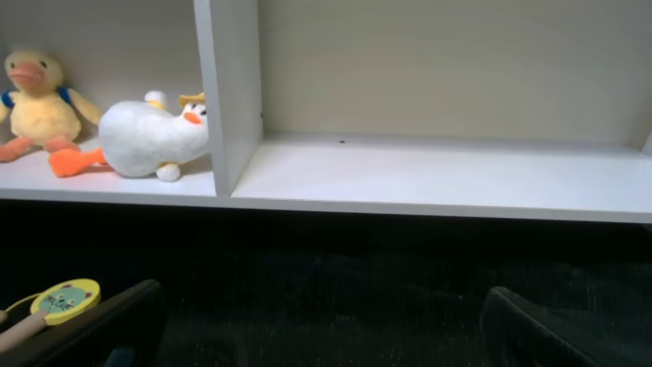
(1) Which is closer to the gripper's jaws: the white plush duck at pixel (153, 141), or the yellow plush duck at pixel (46, 125)?
Solution: the white plush duck
